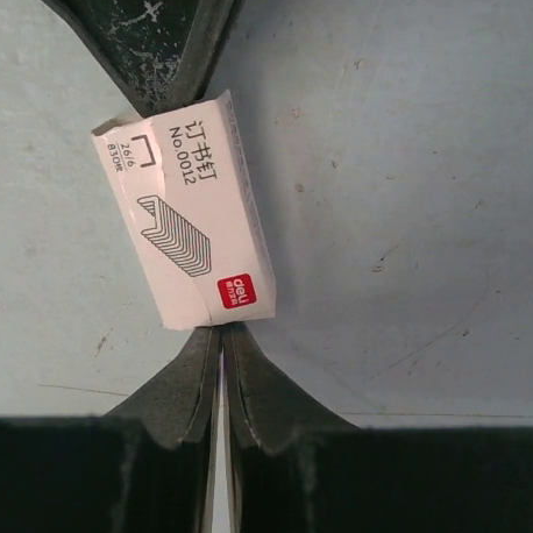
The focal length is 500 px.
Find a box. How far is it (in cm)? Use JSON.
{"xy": [171, 155], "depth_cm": 11.1}
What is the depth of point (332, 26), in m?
0.116
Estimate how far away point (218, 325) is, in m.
0.127
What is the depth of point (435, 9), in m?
0.115
